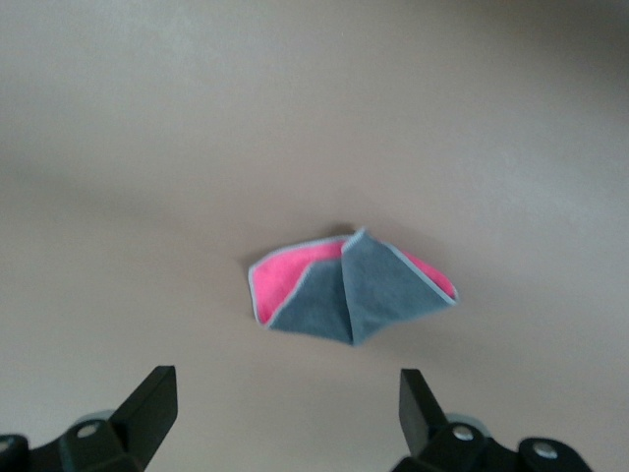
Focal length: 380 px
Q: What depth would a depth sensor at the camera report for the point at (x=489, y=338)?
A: 47.3 centimetres
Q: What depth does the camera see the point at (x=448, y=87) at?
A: 39.7 centimetres
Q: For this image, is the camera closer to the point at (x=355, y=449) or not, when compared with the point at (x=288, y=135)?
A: No
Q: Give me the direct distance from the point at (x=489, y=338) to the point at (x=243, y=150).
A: 37.4 centimetres
